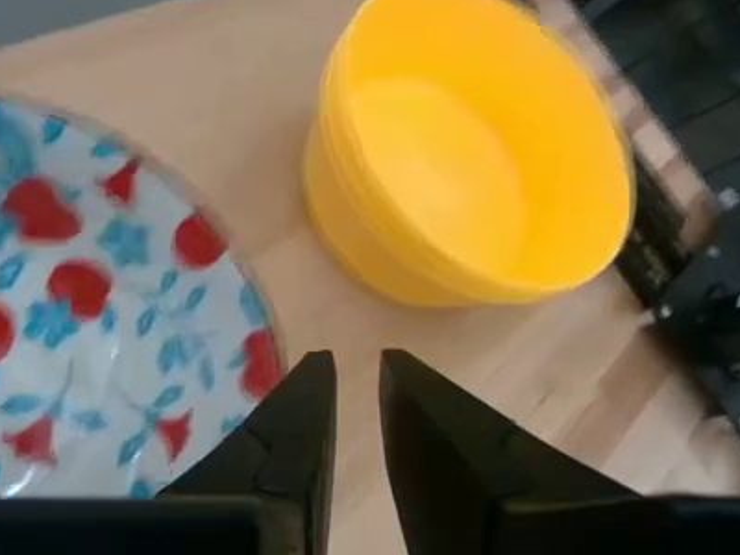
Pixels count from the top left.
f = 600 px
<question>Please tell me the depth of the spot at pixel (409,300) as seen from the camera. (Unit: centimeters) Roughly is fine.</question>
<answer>It's roughly 23 centimeters from the lens.</answer>
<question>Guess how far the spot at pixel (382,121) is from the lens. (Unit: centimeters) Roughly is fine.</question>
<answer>Estimated at 23 centimeters.</answer>
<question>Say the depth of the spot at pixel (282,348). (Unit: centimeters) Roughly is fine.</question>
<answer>About 20 centimeters.</answer>
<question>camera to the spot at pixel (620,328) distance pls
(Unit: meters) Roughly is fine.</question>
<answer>About 0.51 meters.</answer>
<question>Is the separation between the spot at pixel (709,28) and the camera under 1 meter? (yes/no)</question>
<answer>No</answer>
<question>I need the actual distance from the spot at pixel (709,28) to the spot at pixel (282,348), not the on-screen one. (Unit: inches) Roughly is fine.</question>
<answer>About 102 inches apart.</answer>
